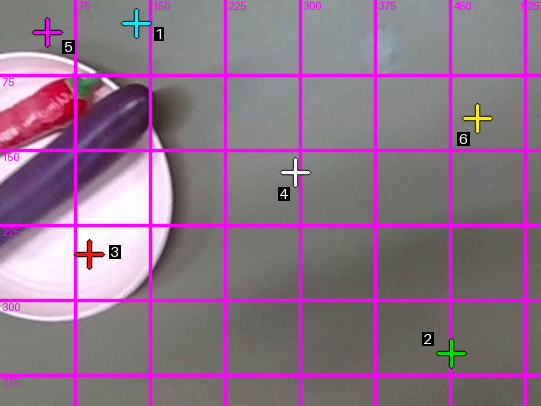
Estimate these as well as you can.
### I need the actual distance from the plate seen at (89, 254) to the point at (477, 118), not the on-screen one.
About 0.311 m.

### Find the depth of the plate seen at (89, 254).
Roughly 0.533 m from the viewpoint.

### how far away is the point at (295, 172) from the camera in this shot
0.502 m.

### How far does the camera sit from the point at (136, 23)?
Depth: 0.498 m.

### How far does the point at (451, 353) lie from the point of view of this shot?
Around 0.511 m.

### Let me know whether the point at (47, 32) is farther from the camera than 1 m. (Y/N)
N.

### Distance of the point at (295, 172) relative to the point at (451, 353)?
The distance is about 0.185 m.

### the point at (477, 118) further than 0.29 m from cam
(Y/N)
Y.

